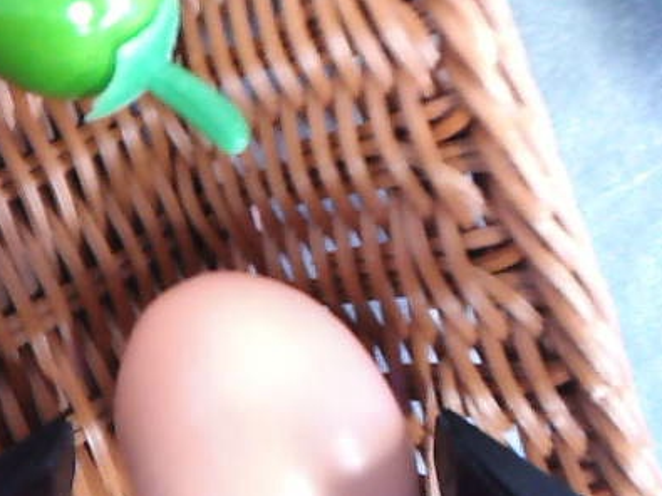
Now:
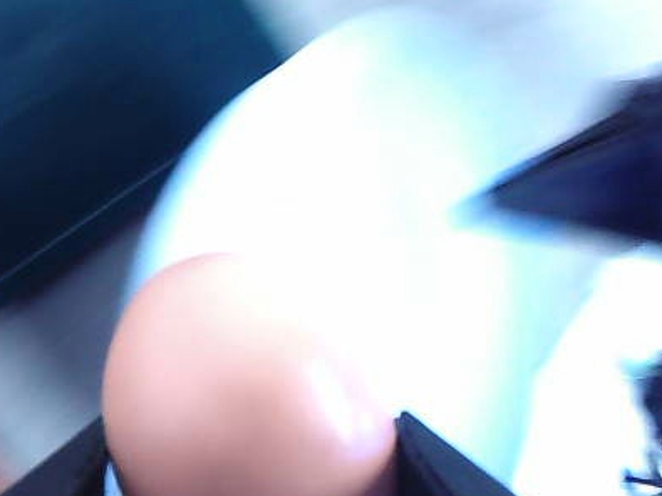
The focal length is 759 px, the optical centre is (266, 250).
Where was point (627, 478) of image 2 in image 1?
out of view
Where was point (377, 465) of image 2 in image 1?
moved
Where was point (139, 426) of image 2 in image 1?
moved
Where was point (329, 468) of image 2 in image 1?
moved
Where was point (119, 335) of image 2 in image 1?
moved
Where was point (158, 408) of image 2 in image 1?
moved
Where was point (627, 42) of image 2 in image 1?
out of view
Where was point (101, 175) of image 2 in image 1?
out of view
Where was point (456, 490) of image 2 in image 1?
on the gripper
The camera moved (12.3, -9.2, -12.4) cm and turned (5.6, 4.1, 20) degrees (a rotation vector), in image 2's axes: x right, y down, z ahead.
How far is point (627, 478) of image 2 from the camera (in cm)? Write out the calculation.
Match in image 1: out of view, so can't triangulate
Depth by eye ≈ 46.9 cm
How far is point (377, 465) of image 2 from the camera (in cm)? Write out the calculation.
Match in image 1: it moved, so can't triangulate
Depth by eye ≈ 11.0 cm
